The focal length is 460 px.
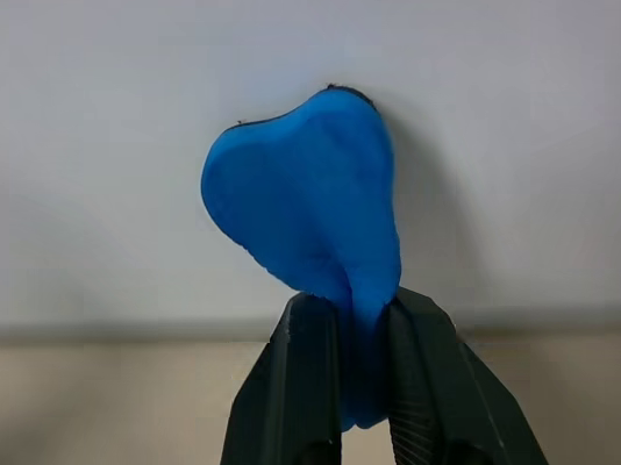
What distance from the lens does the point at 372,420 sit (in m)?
0.09

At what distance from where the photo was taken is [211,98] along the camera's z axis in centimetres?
10.1

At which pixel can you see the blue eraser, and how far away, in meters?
(307, 202), 0.085 meters

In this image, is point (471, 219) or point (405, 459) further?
point (471, 219)

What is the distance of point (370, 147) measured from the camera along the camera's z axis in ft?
0.27

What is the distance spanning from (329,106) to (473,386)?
0.05 meters

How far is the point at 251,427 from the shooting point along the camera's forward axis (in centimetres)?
6.2

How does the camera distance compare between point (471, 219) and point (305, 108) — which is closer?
point (305, 108)

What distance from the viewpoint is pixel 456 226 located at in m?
0.11

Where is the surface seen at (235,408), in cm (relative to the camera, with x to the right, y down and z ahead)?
(-1.1, 2.6, 6.5)

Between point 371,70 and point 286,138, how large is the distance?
25 millimetres

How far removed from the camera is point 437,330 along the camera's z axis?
73mm

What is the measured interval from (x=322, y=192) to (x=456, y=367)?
0.04 meters

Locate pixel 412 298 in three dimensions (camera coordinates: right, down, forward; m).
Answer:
(0.018, 0.012, 0.083)

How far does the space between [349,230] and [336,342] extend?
0.068 ft

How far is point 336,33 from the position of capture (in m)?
0.09

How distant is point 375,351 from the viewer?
8.3cm
